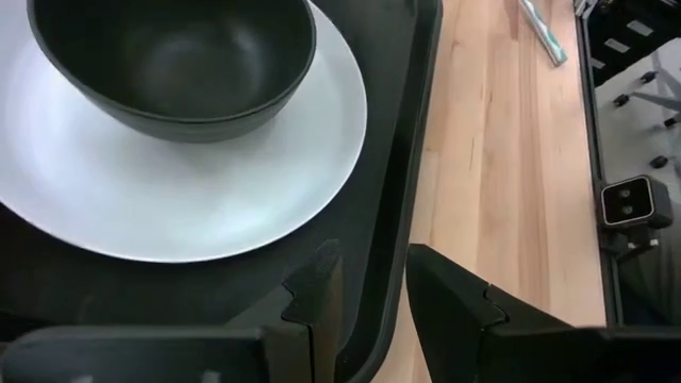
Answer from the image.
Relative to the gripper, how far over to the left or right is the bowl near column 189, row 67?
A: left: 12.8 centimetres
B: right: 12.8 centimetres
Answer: A
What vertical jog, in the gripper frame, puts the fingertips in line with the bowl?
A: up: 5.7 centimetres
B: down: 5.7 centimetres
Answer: A
